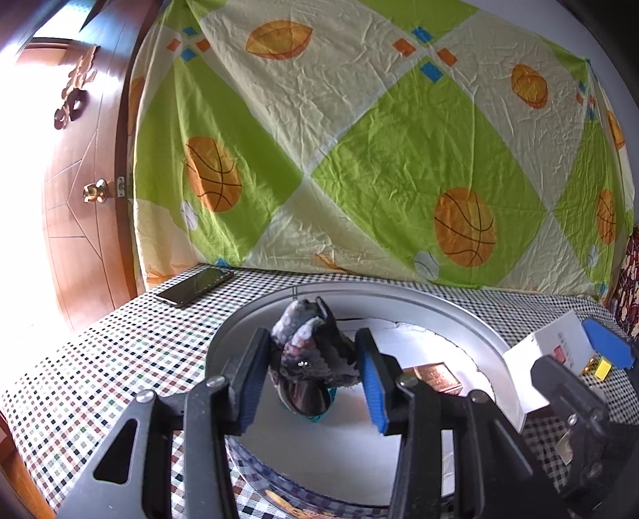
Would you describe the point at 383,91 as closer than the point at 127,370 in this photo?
No

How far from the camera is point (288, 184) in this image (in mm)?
446

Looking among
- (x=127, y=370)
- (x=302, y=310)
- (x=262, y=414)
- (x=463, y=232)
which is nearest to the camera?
(x=302, y=310)

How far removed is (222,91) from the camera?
1.247 feet

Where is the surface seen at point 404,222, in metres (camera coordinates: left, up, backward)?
(-0.172, 0.094, -0.429)

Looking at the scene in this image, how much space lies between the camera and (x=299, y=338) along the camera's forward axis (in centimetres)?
9.7

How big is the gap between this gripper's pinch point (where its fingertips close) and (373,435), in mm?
113

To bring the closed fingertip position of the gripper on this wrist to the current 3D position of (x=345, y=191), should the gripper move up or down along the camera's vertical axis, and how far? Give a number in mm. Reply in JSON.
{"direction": "up", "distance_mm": 184}

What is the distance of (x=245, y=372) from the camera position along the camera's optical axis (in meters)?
0.085

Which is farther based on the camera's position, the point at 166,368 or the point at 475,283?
the point at 475,283

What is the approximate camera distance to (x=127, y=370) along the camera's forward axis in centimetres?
20.2

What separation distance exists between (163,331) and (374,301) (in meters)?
0.289

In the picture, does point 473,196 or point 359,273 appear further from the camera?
point 359,273

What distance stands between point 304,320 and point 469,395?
0.073m

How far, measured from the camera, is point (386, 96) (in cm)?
33.9

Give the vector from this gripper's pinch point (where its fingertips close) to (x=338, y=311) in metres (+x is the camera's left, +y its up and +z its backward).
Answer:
(-0.034, -0.016, -0.188)

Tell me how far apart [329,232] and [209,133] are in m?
0.324

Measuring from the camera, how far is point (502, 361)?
0.551 ft

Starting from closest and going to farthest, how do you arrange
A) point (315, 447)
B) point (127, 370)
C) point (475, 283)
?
point (315, 447), point (127, 370), point (475, 283)

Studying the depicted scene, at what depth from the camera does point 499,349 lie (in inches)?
6.99

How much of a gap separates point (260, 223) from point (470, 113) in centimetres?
47.6

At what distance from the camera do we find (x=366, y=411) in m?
0.186

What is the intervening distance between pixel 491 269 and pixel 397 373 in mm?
498

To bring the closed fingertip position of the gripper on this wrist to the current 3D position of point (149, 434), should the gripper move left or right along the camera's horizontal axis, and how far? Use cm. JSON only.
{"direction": "left", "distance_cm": 4.7}

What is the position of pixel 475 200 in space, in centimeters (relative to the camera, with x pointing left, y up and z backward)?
(-31.3, 14.0, -37.8)

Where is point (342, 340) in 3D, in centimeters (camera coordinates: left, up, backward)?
(-1.4, -3.0, -10.6)

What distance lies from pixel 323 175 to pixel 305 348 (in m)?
0.390
